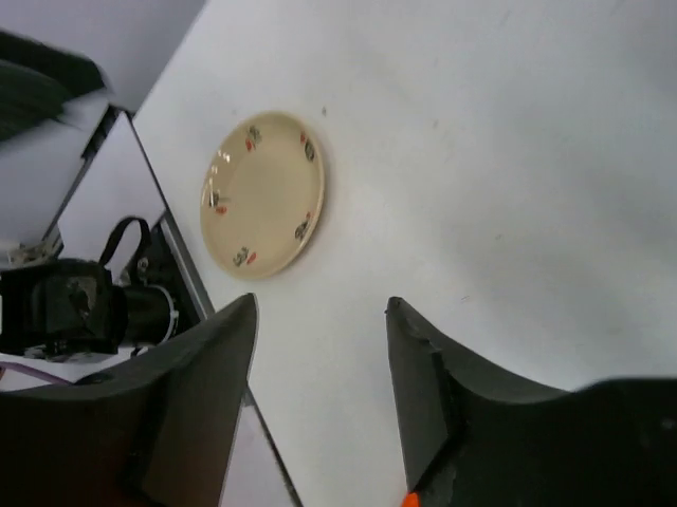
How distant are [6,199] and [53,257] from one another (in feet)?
0.329

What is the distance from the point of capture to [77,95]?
0.189 metres

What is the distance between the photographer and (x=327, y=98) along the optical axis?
342mm

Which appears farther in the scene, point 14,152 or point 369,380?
point 14,152

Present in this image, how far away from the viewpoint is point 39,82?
178 mm

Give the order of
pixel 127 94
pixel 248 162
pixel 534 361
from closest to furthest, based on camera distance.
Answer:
1. pixel 534 361
2. pixel 248 162
3. pixel 127 94

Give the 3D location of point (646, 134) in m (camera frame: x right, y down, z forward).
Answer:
(0.161, -0.066, 0.214)

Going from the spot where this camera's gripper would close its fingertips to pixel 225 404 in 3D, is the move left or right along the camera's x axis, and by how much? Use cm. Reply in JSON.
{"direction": "left", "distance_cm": 2.5}

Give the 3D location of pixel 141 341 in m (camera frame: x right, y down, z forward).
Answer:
(-0.187, 0.078, 0.390)

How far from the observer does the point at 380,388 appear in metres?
0.290

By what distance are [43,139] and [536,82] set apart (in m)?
0.604

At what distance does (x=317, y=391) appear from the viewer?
321 mm

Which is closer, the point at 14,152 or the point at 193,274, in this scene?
the point at 193,274

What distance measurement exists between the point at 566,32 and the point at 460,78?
0.211 feet

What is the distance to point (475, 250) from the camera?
0.855 feet

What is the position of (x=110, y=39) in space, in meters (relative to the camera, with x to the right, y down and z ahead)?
(-0.277, -0.268, 0.497)

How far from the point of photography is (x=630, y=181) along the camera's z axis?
0.707 feet

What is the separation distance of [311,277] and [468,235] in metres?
0.129

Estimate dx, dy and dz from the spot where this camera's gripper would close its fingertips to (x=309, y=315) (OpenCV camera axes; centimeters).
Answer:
(-1.7, 2.8, 18.3)

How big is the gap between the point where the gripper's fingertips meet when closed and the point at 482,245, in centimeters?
14.8

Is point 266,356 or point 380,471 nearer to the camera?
point 380,471

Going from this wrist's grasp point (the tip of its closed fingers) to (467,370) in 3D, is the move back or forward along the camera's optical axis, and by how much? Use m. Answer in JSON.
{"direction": "back", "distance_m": 0.066}

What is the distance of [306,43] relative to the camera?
14.21 inches

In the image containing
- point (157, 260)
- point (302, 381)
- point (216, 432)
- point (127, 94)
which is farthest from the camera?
point (127, 94)

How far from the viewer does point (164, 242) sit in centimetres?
44.6

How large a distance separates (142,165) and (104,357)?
241 mm
